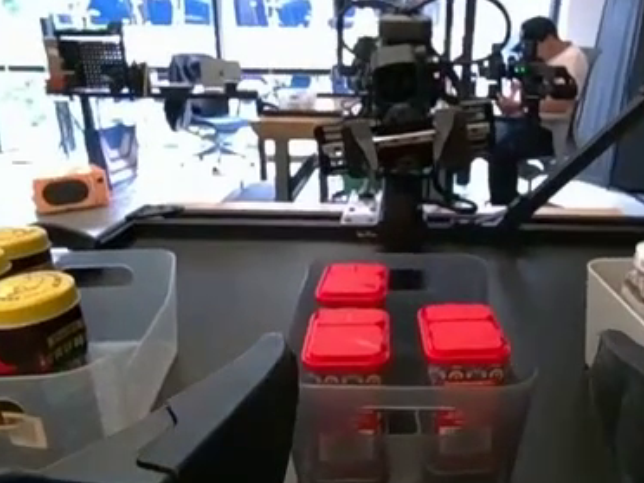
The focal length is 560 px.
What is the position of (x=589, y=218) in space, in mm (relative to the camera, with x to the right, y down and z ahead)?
(314, -27, 627)

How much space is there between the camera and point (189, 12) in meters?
3.316

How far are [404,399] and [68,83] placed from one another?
2682mm

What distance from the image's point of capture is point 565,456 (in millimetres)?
292

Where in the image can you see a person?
(568, 61)

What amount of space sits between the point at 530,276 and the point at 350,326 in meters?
0.280

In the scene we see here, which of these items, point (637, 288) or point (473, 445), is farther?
point (637, 288)

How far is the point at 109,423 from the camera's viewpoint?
338 millimetres

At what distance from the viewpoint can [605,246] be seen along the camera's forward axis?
1.971ft

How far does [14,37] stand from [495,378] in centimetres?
383.9

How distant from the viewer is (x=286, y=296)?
19.45 inches

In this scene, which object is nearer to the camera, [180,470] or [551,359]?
[180,470]

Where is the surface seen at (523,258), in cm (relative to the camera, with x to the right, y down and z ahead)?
(21.0, 1.8, 56.2)

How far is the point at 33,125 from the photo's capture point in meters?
3.602

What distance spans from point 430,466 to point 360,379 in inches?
2.30

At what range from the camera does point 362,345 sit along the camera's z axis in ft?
0.948

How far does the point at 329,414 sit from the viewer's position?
0.930ft

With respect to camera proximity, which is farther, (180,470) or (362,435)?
(362,435)
